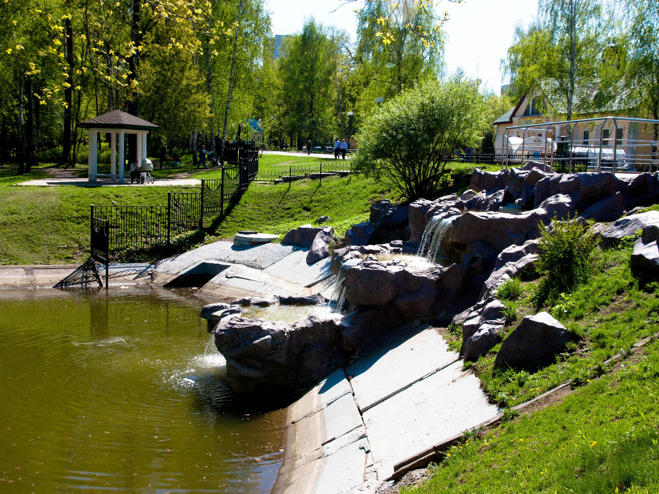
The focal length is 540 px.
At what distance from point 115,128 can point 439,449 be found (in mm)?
23976

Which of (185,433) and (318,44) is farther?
(318,44)

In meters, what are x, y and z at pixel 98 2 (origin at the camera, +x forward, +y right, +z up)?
(21.98, -9.35, 9.92)

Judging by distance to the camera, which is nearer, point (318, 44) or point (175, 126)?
point (175, 126)

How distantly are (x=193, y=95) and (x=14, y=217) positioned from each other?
1413 cm

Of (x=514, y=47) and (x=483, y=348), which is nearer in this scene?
(x=483, y=348)

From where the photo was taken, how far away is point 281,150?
185 feet

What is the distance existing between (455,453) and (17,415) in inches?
261

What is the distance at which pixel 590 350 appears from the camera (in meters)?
6.41

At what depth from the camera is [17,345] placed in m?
11.4

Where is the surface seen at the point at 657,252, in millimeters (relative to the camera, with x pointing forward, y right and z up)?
(7206, 4430, -68)

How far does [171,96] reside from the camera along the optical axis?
30.5 meters

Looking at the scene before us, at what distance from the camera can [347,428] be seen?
7294 mm

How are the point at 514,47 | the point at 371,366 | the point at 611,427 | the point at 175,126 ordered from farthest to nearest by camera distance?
the point at 514,47 → the point at 175,126 → the point at 371,366 → the point at 611,427

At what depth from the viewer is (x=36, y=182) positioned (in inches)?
980

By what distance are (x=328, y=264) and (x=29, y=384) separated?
893 centimetres

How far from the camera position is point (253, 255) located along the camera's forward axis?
1871 centimetres

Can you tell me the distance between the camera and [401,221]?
58.8 feet

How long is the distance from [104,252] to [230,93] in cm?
2013

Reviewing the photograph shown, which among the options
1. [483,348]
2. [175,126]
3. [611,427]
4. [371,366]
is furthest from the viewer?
[175,126]

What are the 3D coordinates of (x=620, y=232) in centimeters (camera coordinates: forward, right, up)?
(875, 477, 24)

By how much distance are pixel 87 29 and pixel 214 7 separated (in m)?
25.1

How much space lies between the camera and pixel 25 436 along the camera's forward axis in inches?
302
